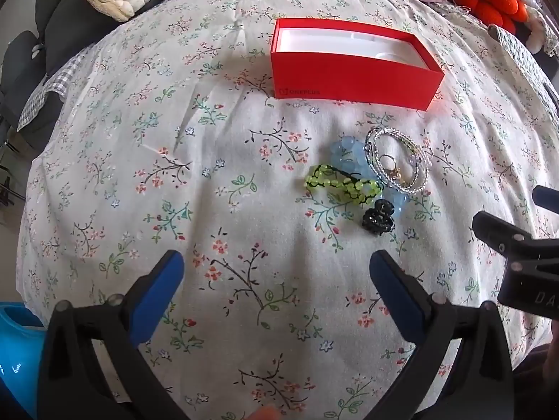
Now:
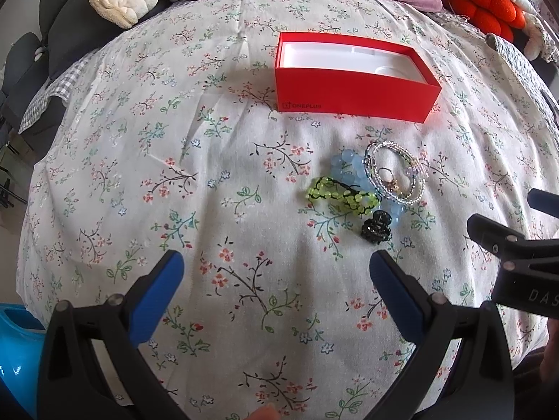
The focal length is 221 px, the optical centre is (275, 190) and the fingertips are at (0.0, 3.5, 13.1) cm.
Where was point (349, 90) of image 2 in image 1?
[348, 75]
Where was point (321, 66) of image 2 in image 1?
[319, 50]
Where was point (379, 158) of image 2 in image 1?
[380, 145]
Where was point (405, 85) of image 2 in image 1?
[406, 71]
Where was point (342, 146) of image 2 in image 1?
[342, 132]
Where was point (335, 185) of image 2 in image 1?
[335, 173]
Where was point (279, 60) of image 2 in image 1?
[275, 45]
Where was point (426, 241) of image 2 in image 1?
[430, 233]
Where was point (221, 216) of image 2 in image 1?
[214, 206]
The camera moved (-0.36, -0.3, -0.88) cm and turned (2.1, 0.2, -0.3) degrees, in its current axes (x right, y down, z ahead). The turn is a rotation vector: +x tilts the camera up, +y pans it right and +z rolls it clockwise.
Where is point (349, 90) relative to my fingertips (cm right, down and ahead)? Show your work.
In image 1: (348, 75)
Lens distortion: too large to triangulate
Depth: about 19.3 cm
Right of the camera: about 7.4 cm
Down from the camera: about -9.9 cm
Offset = (right, down, depth) - fingertips = (7.4, -9.9, 19.3) - (0.0, 3.5, 13.1) = (7.4, -13.4, 6.2) cm
Between the fingers? no
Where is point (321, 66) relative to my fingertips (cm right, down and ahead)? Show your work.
In image 1: (319, 50)
Lens distortion: too large to triangulate
Depth: about 21.3 cm
Right of the camera: about 5.1 cm
Down from the camera: about -13.7 cm
Offset = (right, down, depth) - fingertips = (5.1, -13.7, 21.3) - (0.0, 3.5, 13.1) = (5.1, -17.2, 8.2) cm
Between the fingers? no
